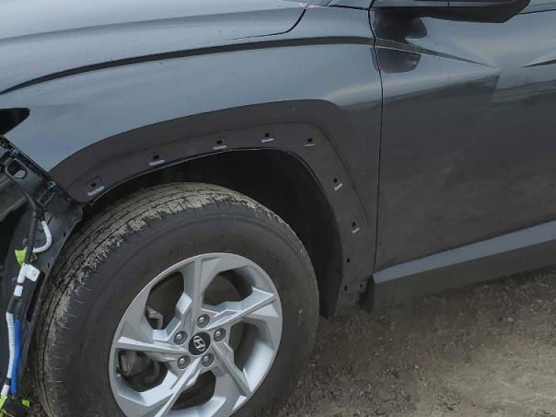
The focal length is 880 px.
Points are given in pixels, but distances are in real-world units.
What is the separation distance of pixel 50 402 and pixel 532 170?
1.67 meters

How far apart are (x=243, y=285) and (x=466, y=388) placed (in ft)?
3.51

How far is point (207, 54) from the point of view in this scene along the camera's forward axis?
228cm

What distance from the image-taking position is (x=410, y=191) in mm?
2644

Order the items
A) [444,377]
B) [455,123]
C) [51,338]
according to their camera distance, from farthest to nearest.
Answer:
[444,377]
[455,123]
[51,338]

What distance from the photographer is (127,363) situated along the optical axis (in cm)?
244

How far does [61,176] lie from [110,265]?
265mm

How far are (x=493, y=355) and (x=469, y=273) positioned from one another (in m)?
0.57

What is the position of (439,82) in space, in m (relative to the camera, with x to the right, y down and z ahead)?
(0.49, -0.38, 2.60)

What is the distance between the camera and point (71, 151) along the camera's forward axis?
206cm

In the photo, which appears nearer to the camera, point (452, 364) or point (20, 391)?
point (20, 391)

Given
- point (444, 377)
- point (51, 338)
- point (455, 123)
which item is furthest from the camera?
point (444, 377)

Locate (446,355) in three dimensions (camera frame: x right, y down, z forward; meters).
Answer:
(0.64, 0.55, 3.33)

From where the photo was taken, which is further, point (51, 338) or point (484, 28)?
point (484, 28)

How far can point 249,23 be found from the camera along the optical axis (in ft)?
7.93

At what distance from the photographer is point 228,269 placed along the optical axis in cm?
238

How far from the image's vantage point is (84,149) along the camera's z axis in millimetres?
2068

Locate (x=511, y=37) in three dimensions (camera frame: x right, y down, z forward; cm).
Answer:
(75, -55, 277)

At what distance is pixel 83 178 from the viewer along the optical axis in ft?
6.88

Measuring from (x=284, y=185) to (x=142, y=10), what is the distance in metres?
0.66

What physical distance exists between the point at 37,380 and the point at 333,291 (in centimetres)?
89

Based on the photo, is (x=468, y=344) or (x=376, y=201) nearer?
(x=376, y=201)

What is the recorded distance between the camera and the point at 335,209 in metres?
2.52
